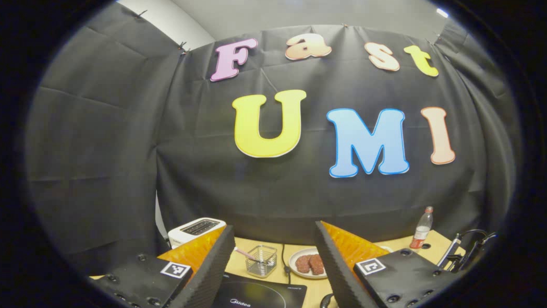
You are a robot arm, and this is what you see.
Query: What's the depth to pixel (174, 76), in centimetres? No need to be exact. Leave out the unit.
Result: 94
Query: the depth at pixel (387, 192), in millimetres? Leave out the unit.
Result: 580
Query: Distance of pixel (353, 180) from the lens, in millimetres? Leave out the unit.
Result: 632
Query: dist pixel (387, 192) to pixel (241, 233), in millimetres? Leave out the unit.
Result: 711
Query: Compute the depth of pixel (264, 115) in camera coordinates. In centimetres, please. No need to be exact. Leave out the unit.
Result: 76
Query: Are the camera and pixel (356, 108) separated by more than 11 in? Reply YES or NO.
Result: YES
